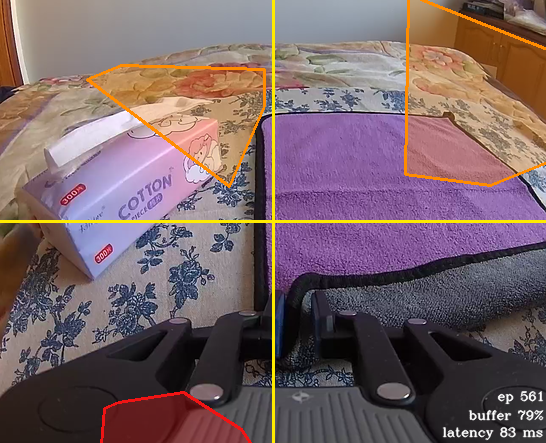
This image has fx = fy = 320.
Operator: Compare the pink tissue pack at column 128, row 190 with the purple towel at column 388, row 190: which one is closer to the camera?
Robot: pink tissue pack
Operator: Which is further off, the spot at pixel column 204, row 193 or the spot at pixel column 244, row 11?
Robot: spot at pixel column 244, row 11
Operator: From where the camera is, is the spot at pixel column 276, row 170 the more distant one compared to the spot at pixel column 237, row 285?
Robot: Yes
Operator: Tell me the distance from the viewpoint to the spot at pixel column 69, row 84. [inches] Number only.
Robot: 25
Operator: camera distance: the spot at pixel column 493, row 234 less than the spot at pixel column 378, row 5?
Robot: Yes
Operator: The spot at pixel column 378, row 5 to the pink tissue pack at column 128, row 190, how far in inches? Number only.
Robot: 66
